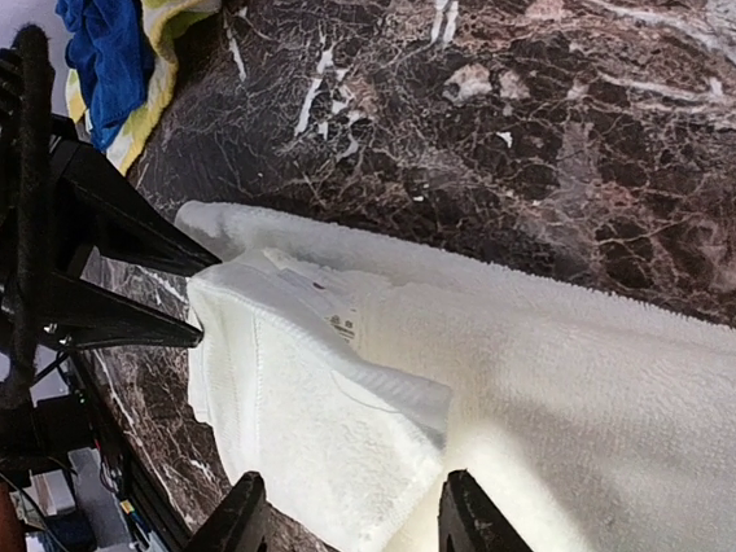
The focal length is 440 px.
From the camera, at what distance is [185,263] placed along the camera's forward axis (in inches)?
6.97

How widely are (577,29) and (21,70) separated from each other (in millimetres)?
151

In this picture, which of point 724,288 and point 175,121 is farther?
point 175,121

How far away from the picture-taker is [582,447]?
3.98 inches

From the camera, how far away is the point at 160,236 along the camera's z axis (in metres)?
0.16

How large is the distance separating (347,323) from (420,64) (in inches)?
3.51

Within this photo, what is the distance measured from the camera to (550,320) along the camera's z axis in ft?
0.37

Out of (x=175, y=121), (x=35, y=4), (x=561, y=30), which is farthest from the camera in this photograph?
(x=35, y=4)

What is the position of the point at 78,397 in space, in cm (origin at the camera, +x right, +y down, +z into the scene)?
(-31.4, 13.4, 40.0)

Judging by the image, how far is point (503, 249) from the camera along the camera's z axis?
12.6cm

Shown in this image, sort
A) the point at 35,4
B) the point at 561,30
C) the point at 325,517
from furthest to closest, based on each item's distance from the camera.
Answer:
the point at 35,4
the point at 325,517
the point at 561,30

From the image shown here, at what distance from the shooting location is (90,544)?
566 millimetres

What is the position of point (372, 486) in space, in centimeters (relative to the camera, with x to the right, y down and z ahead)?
(0.2, 7.4, 14.4)

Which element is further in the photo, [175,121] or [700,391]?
[175,121]

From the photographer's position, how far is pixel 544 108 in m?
0.11

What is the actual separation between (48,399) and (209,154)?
35.9 cm

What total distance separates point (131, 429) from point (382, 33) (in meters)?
0.37

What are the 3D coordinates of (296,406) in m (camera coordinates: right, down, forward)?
(-0.028, 0.051, 0.166)

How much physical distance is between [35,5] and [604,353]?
24.22 inches

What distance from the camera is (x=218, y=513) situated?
73 mm

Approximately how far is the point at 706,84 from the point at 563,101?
0.04 metres

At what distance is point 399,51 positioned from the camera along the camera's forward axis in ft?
0.47

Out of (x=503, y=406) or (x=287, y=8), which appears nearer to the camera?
(x=503, y=406)
